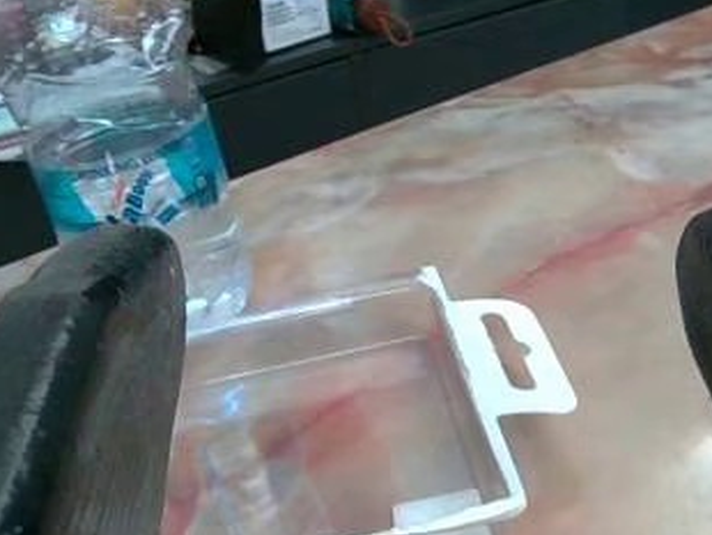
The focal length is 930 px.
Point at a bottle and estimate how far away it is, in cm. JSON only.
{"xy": [115, 90], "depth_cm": 23.4}
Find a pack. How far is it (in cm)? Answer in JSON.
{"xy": [285, 448], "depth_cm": 22.9}
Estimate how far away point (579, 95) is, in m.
0.388
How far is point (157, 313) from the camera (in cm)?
8.9
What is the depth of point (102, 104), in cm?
23.4
